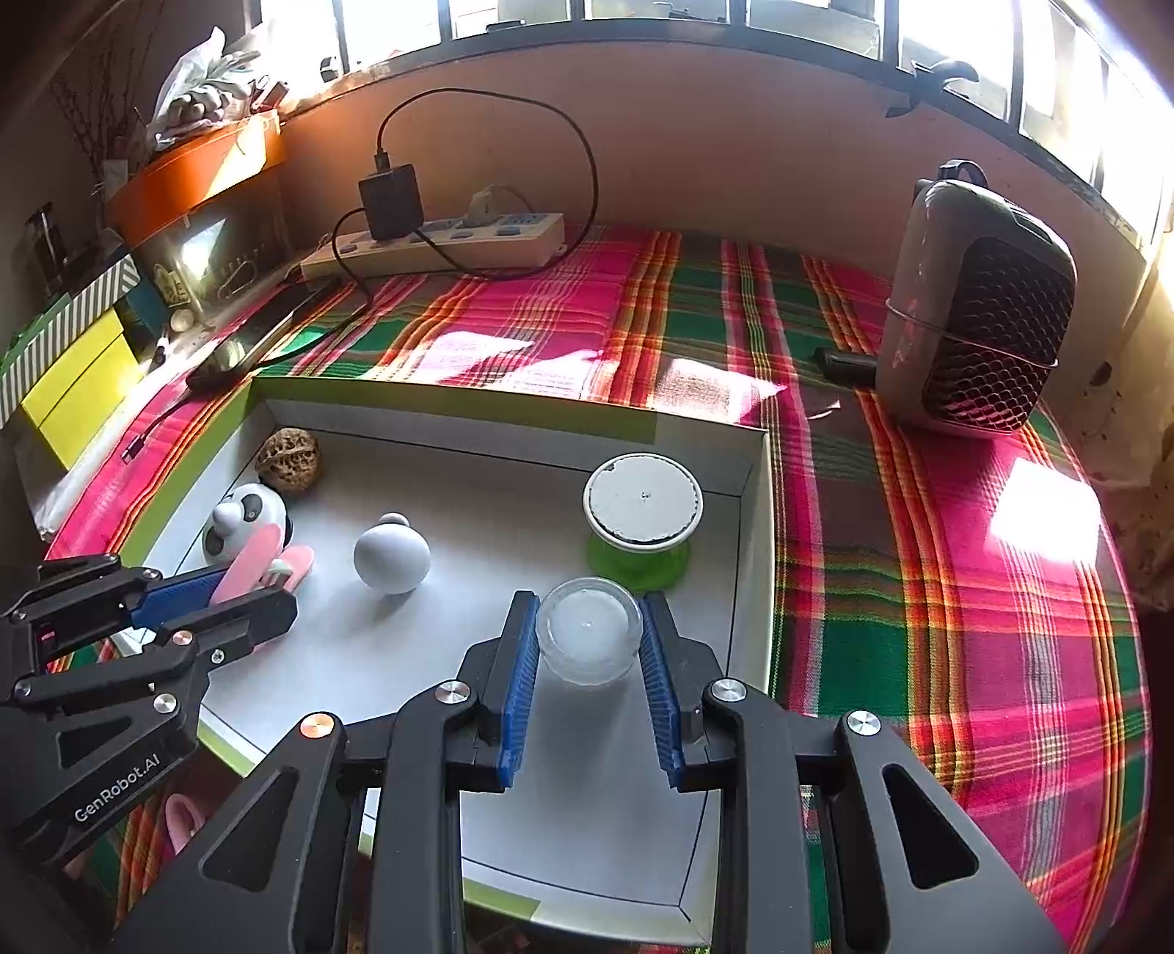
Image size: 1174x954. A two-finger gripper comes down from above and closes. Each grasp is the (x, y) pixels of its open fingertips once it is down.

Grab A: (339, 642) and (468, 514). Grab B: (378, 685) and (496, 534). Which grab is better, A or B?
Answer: A

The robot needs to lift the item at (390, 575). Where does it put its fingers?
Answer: [[382, 630], [415, 524]]

